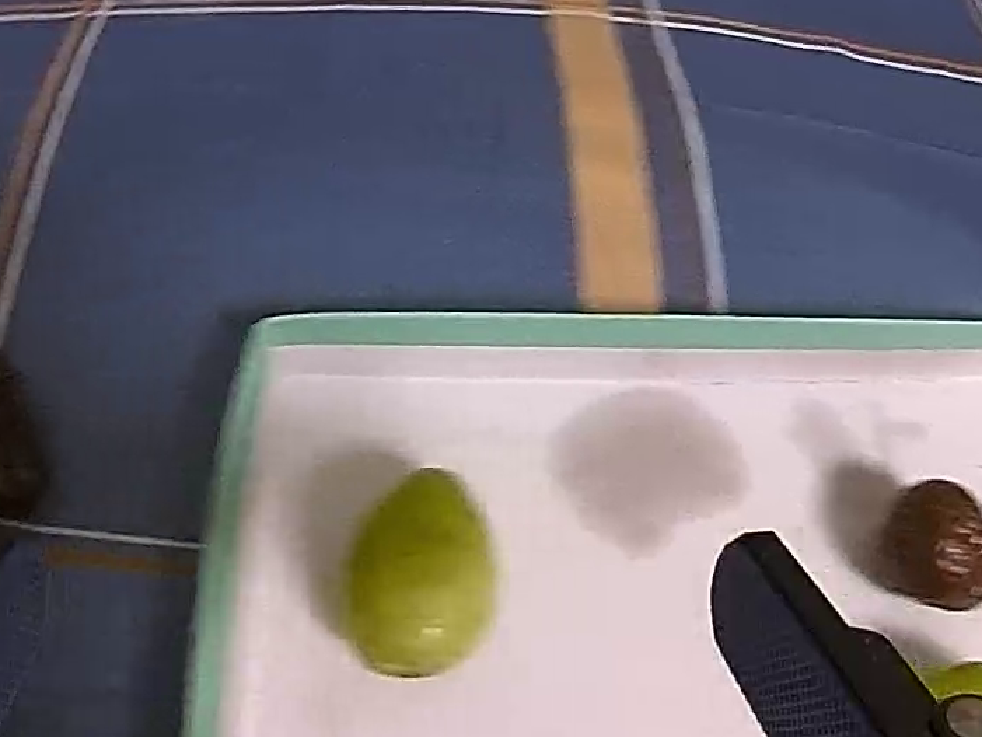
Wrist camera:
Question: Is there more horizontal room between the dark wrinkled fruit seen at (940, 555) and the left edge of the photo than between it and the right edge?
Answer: yes

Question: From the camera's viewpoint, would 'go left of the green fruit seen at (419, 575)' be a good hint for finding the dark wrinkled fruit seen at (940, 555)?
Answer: no

